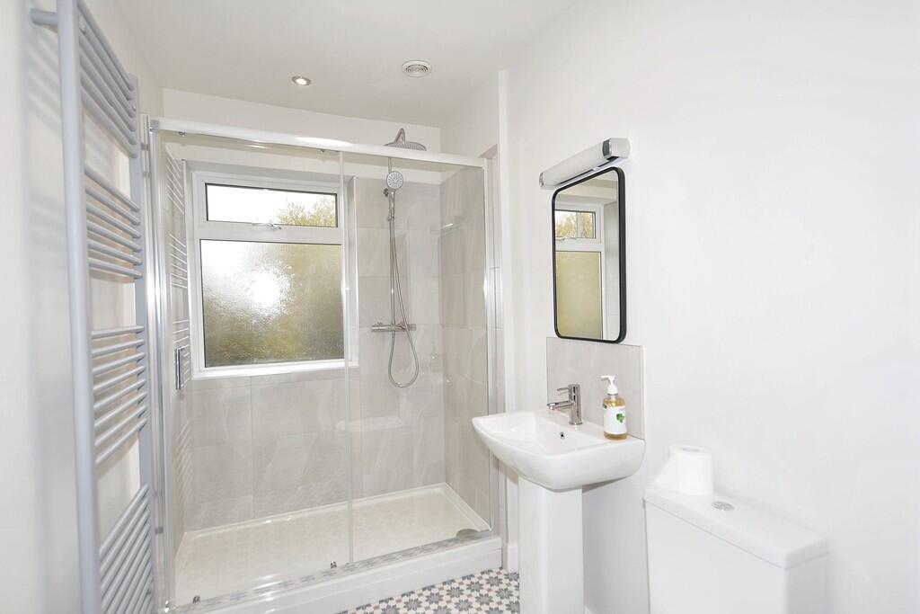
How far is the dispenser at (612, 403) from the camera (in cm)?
124.1
